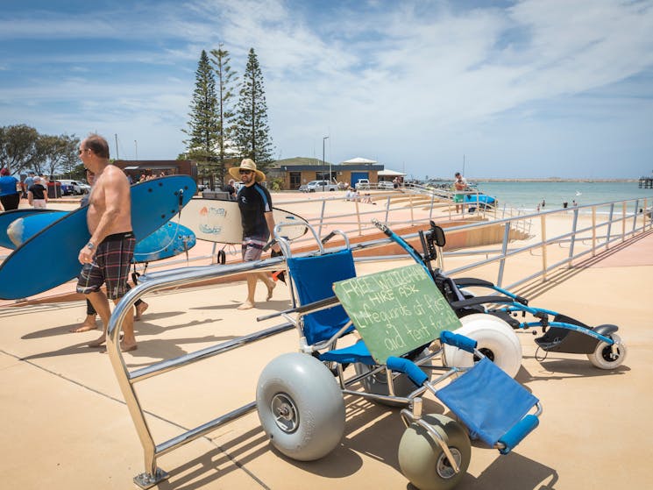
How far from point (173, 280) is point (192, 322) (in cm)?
300

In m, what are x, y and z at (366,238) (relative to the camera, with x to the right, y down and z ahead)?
(0.89, -0.14, 10.13)

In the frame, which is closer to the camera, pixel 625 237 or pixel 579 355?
pixel 579 355

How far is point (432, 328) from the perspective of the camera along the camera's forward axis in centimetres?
246

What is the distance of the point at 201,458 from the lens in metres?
2.35

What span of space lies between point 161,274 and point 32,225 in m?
3.69

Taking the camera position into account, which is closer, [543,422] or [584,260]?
[543,422]

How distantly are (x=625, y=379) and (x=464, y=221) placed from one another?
11.4 m

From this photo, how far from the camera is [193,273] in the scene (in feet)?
6.94

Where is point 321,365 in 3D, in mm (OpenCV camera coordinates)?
(-25, 575, 2199)

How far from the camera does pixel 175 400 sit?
301 centimetres

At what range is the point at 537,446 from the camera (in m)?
2.48

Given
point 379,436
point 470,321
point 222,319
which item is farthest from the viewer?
point 222,319

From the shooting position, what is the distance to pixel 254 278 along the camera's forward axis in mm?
5418

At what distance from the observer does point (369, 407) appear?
2.96m

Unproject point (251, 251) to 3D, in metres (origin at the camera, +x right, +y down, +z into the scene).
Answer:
(-0.85, 0.07, 5.22)

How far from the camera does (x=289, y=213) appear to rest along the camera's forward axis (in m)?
6.77

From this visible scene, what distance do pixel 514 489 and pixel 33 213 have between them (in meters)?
5.38

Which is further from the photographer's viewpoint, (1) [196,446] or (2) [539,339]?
(2) [539,339]

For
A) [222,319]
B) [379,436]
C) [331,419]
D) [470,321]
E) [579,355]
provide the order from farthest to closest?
[222,319], [579,355], [470,321], [379,436], [331,419]

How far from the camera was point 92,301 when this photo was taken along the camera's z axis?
374cm

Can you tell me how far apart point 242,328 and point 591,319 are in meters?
3.76

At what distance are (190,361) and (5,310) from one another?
4191 mm
